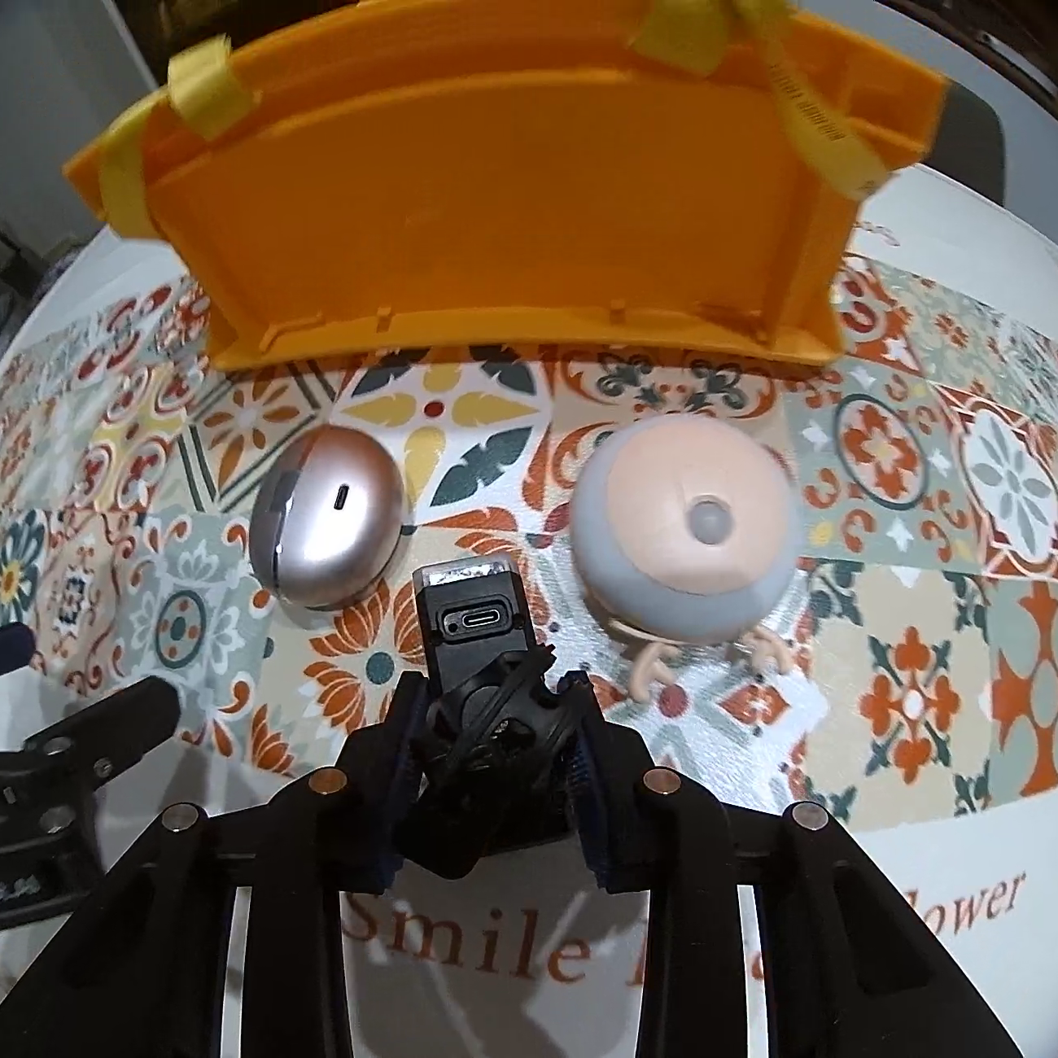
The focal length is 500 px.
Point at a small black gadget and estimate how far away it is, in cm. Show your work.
Position in the image: (478, 652)
Opposite edges: (427, 713), (573, 719)
Size in pixels = sqrt((573 - 427)^2 + (719 - 713)^2) = 146 px
Real size ≈ 3.0 cm
Distance from the camera = focal length * real size / size in pixels = 500 * 3.0 / 146 = 10.3 cm
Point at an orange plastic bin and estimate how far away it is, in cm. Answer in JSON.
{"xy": [502, 212], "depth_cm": 13.5}
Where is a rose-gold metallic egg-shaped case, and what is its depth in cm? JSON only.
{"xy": [327, 522], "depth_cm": 14.5}
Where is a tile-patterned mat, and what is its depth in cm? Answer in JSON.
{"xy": [917, 570], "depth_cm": 13.6}
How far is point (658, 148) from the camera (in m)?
0.100
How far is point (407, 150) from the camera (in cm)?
10.9
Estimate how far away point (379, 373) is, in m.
0.201
